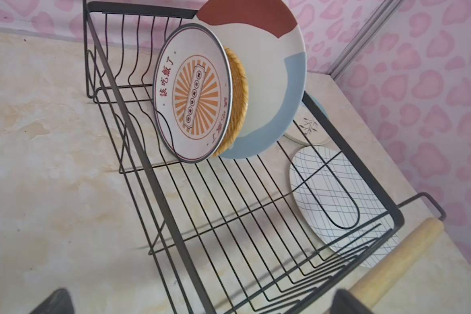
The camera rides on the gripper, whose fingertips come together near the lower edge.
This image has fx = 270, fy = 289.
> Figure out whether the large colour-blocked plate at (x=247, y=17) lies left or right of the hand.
Right.
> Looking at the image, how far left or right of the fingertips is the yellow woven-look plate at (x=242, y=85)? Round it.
Right: 3 inches.
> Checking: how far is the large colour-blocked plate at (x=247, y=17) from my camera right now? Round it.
16 inches.
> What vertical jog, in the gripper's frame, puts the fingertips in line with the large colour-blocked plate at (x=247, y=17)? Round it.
Up: 3 inches.
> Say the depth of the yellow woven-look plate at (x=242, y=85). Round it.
16 inches.
